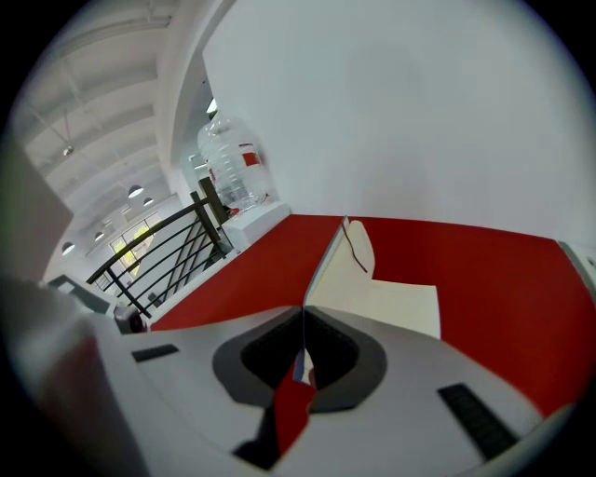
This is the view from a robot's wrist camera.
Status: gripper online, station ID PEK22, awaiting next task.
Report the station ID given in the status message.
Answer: The station ID is PEK22.
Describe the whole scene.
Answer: A wide-angle view shows a gripper above a red surface, holding or touching a cream paper item with a dark string-like line on it. A plain white wall rises behind, with a big clear bottle near a dark railing on the left. Beyond the railing is a bright, high-ceilinged space with hanging lamps.
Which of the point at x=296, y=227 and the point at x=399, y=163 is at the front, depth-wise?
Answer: The point at x=399, y=163 is nearer.
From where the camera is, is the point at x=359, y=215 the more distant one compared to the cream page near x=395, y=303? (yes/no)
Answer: yes
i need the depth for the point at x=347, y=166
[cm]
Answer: The camera is 44.9 cm from the point at x=347, y=166.
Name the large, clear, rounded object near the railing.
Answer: A plastic water bottle
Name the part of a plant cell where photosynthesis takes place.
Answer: Photosynthesis takes place in the chloroplasts.
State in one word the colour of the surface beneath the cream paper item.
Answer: Red
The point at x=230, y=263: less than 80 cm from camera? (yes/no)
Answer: yes
